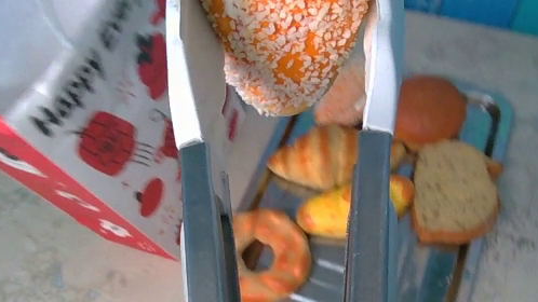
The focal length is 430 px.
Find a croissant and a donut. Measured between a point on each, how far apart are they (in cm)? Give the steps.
Croissant: at (320, 161), depth ≈ 45.3 cm
Donut: at (265, 287), depth ≈ 42.2 cm
Difference in the image plane ≈ 14.1 cm
Depth difference = 45.3 - 42.2 = 3.1 cm
Straight-line distance = √(difference in the image plane² + depth difference²) = √(14.1² + 3.1²) = 14.4 cm
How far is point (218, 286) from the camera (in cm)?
8.3
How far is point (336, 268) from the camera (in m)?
0.45
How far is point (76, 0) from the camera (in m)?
0.39
